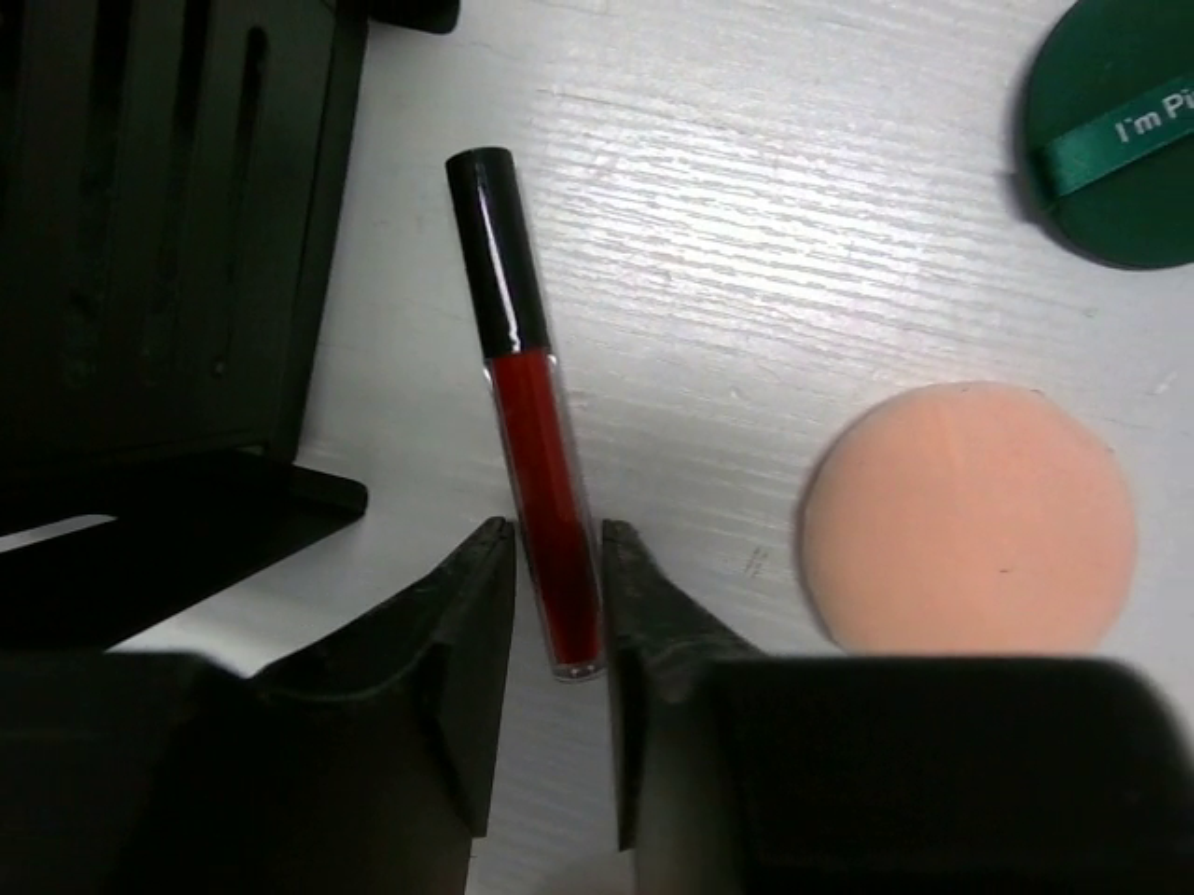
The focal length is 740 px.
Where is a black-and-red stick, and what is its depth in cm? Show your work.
Pixel: (519, 373)
Edge pixels: (474, 150), (588, 677)
Size in pixels = √((588 - 474)² + (677 - 150)²) = 539 px
True size ≈ 10.6 cm
Depth = focal length × true size / size in pixels = 740 × 10.6 / 539 = 14.6 cm
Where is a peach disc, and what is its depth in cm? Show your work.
Pixel: (971, 519)
Edge pixels: (797, 518), (1135, 518)
Size in pixels = 1135 - 797 = 338 px
True size ≈ 6.3 cm
Depth = focal length × true size / size in pixels = 740 × 6.3 / 338 = 13.8 cm
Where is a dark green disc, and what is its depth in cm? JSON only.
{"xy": [1116, 140], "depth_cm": 12.3}
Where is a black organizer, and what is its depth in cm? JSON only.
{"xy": [150, 222], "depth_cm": 9.2}
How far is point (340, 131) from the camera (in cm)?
14.1
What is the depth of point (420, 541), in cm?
15.6
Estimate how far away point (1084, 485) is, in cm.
13.6
